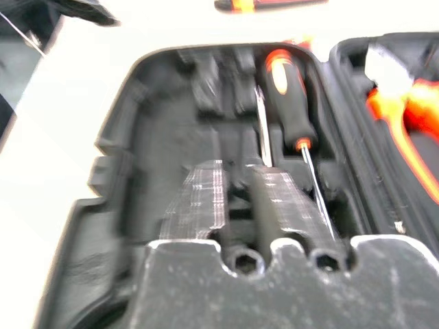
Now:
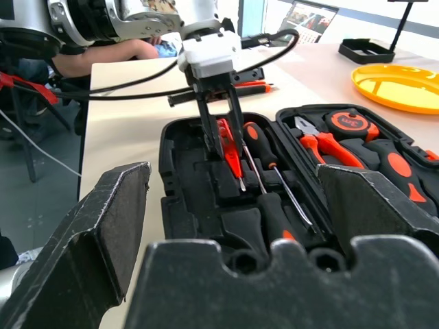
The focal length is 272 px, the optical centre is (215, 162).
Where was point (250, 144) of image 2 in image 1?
[271, 102]
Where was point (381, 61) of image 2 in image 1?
out of view
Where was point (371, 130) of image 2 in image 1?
out of view
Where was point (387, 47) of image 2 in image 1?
out of view
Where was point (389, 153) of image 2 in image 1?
out of view
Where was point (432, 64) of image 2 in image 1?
out of view
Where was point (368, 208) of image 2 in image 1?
on the gripper
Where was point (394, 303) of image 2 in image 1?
on the gripper
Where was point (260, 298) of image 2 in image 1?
on the gripper
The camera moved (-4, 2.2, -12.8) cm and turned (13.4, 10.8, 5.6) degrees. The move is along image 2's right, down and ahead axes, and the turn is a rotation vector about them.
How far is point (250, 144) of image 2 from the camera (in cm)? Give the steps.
Match in image 1: (271, 102)
Lens distortion: small
Without the rotation = (271, 102) rotated by (-13.4, -10.8, -5.6) degrees = (215, 165)
Shift in x = 215 − 250 = -35 px
Pixels from centre = 215 − 215 = 0 px
Depth = (focal length × move right − pixels from centre × move ahead) / shift = (272 × (-4) − 0 × (-12.8)) / (-35) = (-1088 − 0) / (-35) = -1088 / (-35) = 31.1 cm
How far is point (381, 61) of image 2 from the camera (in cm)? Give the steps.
Match in image 1: out of view, so can't triangulate
Depth by eye ≈ 64.5 cm
